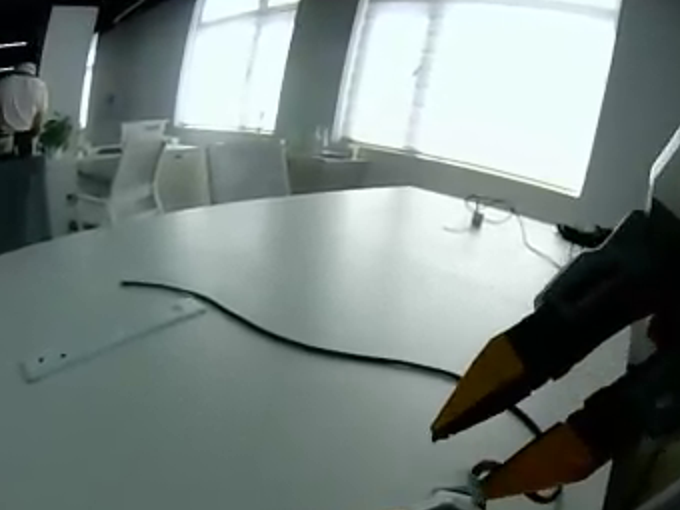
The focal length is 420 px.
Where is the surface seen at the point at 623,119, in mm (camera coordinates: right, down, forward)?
(1399, -786, 1774)

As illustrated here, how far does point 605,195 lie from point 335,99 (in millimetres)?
2122

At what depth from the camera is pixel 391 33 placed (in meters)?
2.846

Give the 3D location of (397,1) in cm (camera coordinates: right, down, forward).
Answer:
(29.3, -193.2, 277.8)

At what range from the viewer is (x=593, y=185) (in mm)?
1946

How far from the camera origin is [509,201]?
232.7 centimetres

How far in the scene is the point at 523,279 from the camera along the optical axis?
926mm

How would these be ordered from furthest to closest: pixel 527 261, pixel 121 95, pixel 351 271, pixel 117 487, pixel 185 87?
pixel 121 95 > pixel 185 87 > pixel 527 261 > pixel 351 271 > pixel 117 487

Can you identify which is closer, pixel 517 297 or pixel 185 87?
pixel 517 297

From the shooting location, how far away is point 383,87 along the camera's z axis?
115.90 inches

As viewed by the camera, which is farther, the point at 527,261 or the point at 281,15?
the point at 281,15

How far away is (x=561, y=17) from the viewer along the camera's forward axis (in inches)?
79.21

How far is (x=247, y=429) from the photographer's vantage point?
1.253 feet

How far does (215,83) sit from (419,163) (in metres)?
2.879

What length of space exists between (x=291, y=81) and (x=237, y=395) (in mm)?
3507

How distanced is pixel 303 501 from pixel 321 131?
3231 millimetres

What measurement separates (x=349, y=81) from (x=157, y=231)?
2523 mm

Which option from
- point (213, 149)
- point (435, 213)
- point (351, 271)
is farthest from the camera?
point (213, 149)

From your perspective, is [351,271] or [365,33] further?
[365,33]

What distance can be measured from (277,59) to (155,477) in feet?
12.981

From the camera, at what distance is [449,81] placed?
258.3cm

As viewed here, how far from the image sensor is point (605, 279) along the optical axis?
146mm

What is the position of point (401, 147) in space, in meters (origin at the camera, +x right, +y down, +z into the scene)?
(0.393, -0.755, 2.865)
